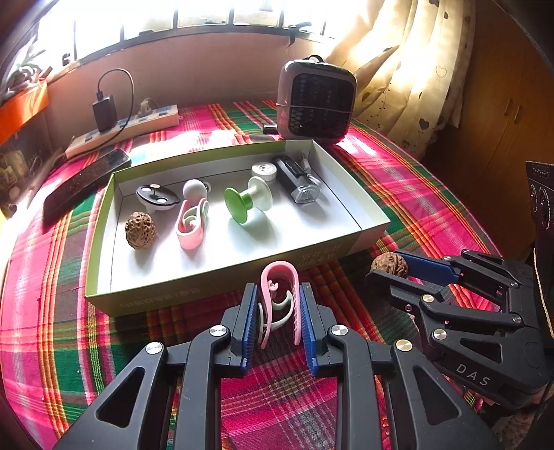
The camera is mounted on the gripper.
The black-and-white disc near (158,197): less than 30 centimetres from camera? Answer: Yes.
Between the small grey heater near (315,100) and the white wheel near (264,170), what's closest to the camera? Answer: white wheel
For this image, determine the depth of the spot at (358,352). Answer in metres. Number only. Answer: 0.06
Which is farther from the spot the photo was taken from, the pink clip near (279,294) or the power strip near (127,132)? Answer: power strip
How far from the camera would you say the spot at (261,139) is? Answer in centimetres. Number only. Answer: 31
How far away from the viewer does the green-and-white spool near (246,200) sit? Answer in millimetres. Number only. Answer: 176
